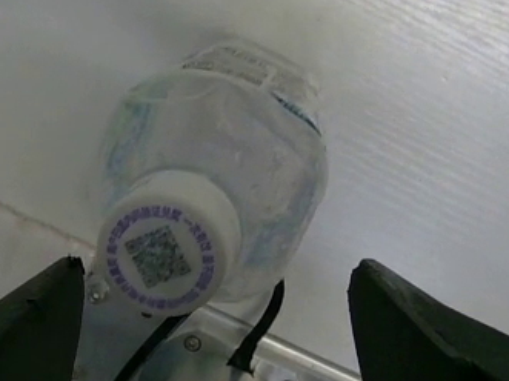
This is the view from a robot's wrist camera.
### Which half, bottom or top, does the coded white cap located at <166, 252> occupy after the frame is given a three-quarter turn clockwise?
Bottom

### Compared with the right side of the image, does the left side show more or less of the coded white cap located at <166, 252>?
More

